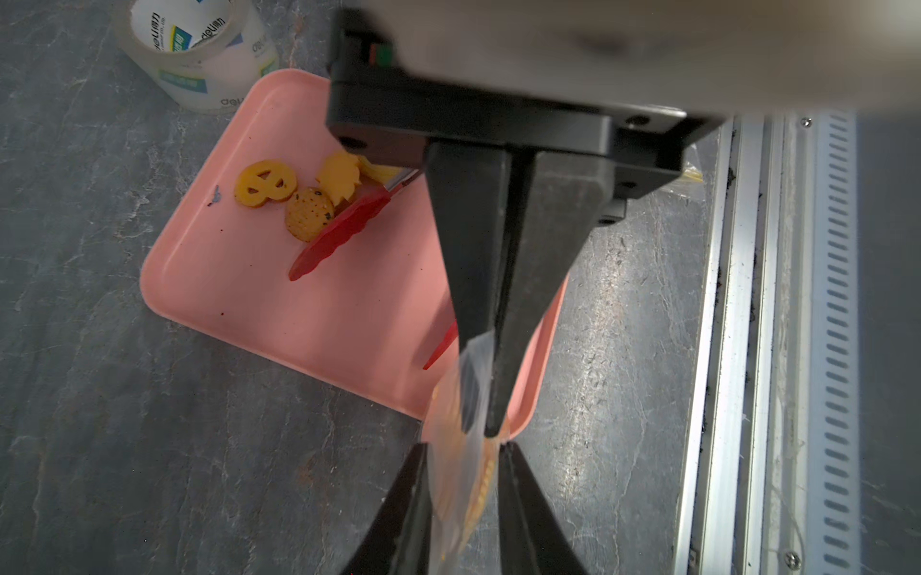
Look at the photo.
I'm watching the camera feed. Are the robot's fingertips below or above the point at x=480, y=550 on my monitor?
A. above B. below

A.

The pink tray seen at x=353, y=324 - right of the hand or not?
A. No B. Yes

A.

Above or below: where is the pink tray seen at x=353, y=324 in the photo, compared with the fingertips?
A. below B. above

B.

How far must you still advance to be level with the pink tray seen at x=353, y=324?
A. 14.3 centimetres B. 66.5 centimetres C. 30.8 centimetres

A.

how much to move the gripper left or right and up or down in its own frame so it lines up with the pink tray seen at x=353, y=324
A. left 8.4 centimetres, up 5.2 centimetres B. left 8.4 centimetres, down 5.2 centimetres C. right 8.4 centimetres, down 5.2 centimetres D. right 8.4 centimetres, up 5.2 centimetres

B.

